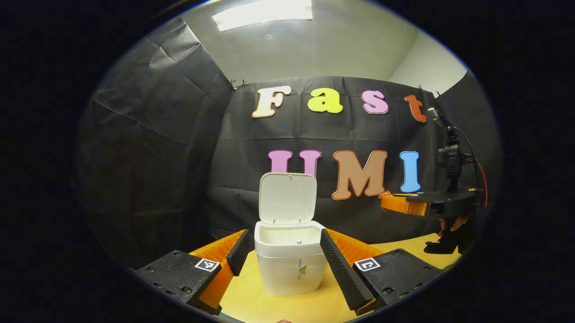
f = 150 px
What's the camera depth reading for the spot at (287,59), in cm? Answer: From where the picture was taken, the spot at (287,59) is about 146.6 cm away.
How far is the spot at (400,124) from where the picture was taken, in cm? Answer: From the lens, the spot at (400,124) is about 64.8 cm away.
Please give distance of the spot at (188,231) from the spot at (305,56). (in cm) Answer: The straight-line distance between the spot at (188,231) and the spot at (305,56) is 235.8 cm.
